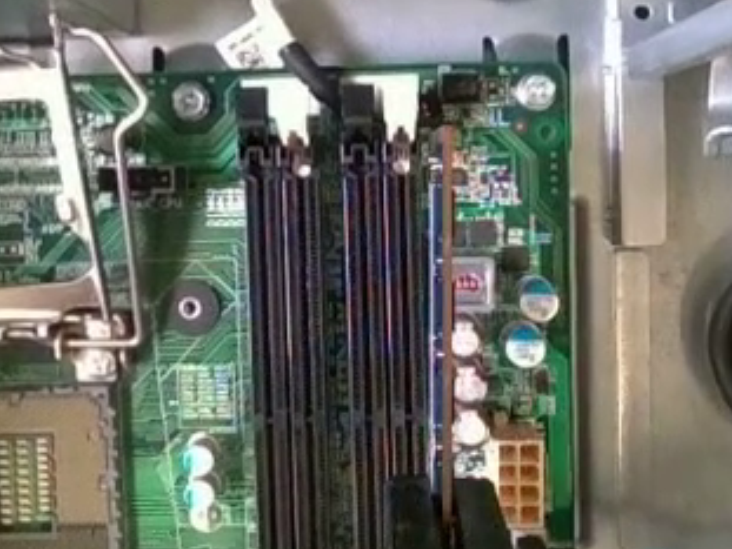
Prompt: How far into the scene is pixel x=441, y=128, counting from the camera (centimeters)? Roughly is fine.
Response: 19cm

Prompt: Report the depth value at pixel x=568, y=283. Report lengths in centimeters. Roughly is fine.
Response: 20cm

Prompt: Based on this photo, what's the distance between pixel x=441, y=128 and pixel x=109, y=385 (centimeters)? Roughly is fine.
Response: 9cm

